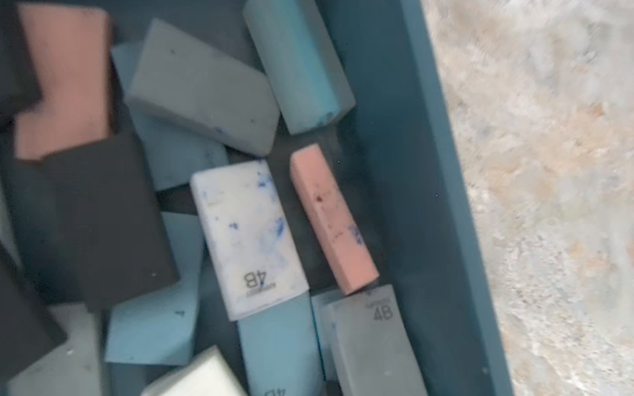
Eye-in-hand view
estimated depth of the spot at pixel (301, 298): 6 inches.
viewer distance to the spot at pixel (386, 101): 5 inches.
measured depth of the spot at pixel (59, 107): 6 inches.
